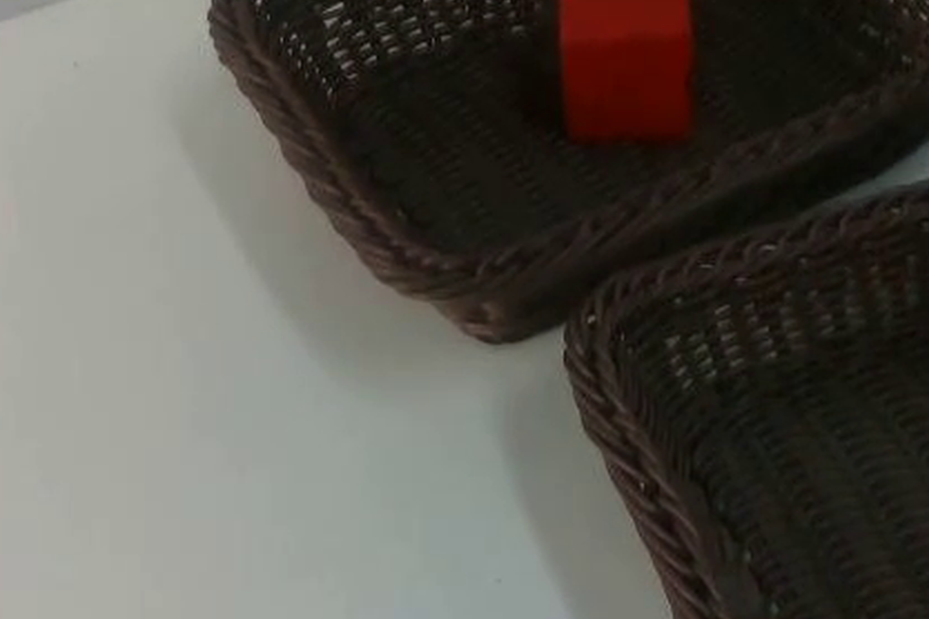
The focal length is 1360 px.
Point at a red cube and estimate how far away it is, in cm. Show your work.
Pixel: (624, 18)
Edge pixels: (562, 46), (691, 46)
Span in the image = 691 - 562 = 129 px
True span ~ 4.8 cm
Distance = focal length * true span / span in the image = 1360 * 4.8 / 129 = 50.6 cm
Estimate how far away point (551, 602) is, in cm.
45.6
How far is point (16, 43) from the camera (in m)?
0.605
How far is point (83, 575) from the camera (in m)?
0.462
